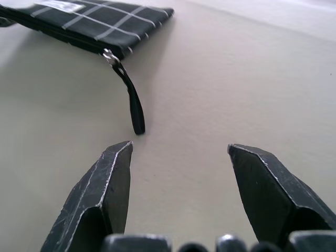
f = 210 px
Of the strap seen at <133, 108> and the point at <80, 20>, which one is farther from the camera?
point at <80, 20>
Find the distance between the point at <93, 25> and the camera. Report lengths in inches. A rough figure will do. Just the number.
9
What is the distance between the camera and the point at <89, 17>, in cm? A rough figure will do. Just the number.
23
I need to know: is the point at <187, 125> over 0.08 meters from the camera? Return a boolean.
True
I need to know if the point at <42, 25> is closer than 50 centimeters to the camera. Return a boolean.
True
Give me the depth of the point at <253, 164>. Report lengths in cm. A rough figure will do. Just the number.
8
